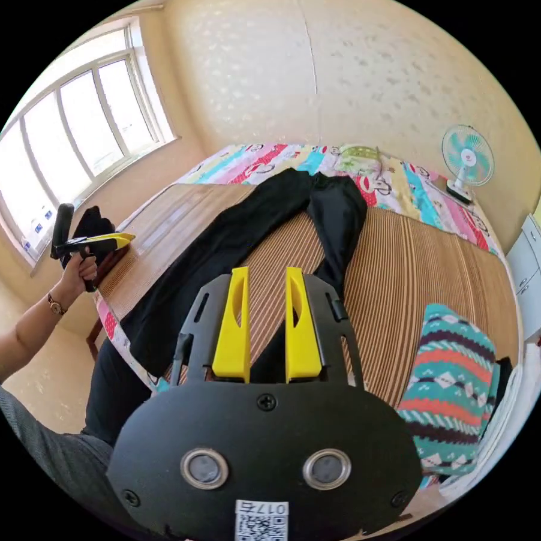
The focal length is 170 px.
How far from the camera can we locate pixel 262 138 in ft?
4.02

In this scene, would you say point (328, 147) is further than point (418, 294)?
Yes

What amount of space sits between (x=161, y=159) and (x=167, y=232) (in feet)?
3.93

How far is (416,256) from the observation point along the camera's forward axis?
0.41 metres

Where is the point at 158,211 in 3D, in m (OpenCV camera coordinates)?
(-0.646, -0.345, 0.814)

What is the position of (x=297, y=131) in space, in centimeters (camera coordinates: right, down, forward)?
(21.4, -109.3, 105.3)

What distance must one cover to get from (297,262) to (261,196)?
37.0 cm

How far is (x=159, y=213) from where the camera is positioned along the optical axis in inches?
31.34

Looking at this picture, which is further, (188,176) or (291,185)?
(188,176)

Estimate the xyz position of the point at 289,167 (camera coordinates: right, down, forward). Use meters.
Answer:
(0.110, -0.591, 0.859)

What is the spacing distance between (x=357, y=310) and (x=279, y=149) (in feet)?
4.09

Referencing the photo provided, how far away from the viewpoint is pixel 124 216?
3.621 ft

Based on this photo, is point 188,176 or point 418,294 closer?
point 418,294

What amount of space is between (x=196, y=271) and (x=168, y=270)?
12.3 cm

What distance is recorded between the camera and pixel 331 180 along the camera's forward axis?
0.68 meters

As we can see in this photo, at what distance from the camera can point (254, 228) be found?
1.816ft

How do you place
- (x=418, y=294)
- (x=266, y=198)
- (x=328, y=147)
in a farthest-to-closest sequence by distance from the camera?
(x=328, y=147) → (x=266, y=198) → (x=418, y=294)

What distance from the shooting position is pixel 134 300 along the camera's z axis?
1.532 feet

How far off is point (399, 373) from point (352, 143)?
1358 mm

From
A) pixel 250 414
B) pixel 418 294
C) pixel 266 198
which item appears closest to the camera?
pixel 250 414

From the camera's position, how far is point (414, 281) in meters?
0.37

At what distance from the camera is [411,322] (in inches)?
12.36

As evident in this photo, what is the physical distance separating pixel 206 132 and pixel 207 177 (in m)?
0.98
